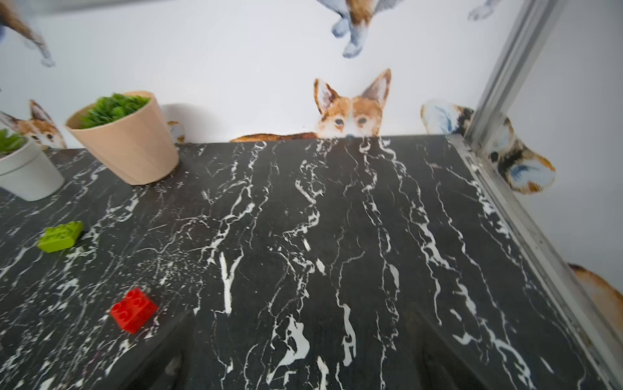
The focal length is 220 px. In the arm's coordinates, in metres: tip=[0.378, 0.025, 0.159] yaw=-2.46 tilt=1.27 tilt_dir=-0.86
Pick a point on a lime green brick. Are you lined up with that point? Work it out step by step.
Lime green brick: pixel (59, 237)
Where the gripper would land if lowered vertically: (321, 386)
Gap right in the image: about -0.383 m
Gap up in the image: about 0.163 m
Image right, in the arm's axes = (cos(yaw), sin(yaw)) = (cos(-2.46), sin(-2.46)) = (-0.777, -0.630)
Image up, in the arm's axes = (-sin(yaw), cos(yaw)) = (0.630, -0.777)
Move = gap right * image right + gap up * image up = -0.383 * (-0.777, -0.630) + 0.163 * (0.630, -0.777) = (0.400, 0.115) m
Goal = tip + move = (0.378, 0.025) + (0.400, 0.115) = (0.778, 0.140) m
Length of the move = sqrt(0.400^2 + 0.115^2) = 0.416 m
Lined up (within 0.02 m)? 0.416 >= 0.02, so no
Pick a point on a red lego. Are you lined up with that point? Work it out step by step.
Red lego: pixel (135, 309)
Where the gripper would land if lowered vertically: (321, 386)
Gap right in the image: about -0.205 m
Gap up in the image: about 0.062 m
Image right, in the arm's axes = (cos(yaw), sin(yaw)) = (cos(-2.46), sin(-2.46)) = (-0.777, -0.630)
Image up, in the arm's axes = (-sin(yaw), cos(yaw)) = (0.630, -0.777)
Move = gap right * image right + gap up * image up = -0.205 * (-0.777, -0.630) + 0.062 * (0.630, -0.777) = (0.198, 0.081) m
Goal = tip + move = (0.378, 0.025) + (0.198, 0.081) = (0.576, 0.106) m
Length of the move = sqrt(0.198^2 + 0.081^2) = 0.214 m
Lined up (within 0.02 m)? 0.214 >= 0.02, so no
